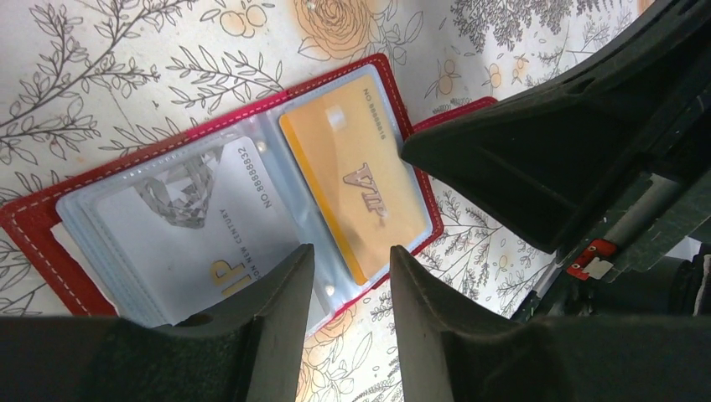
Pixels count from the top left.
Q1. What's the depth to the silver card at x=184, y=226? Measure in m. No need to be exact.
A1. 0.12 m.

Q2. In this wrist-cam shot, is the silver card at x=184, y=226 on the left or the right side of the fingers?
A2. Left.

